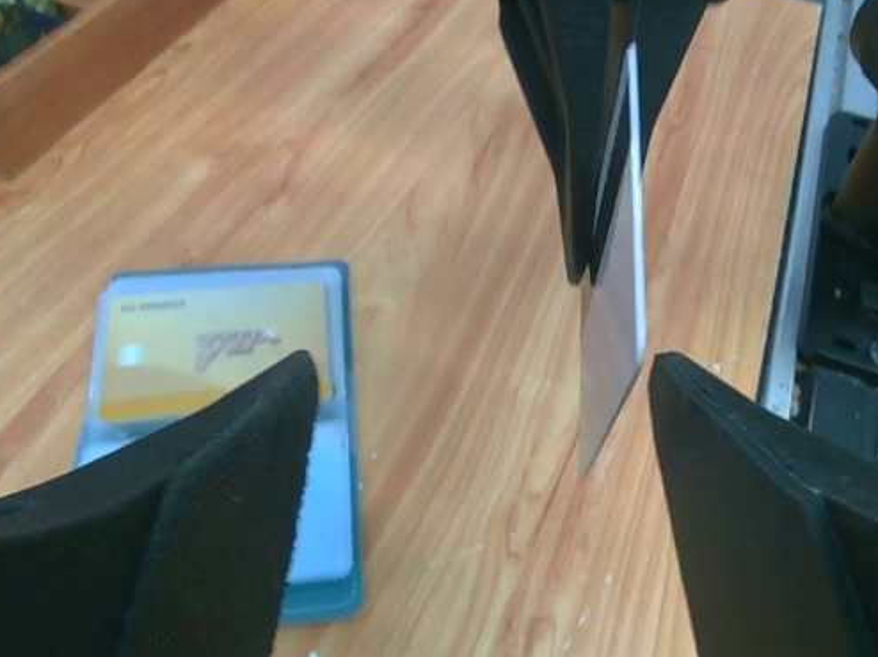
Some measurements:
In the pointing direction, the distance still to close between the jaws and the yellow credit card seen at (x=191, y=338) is 90 mm.
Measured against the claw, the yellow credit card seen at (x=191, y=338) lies left.
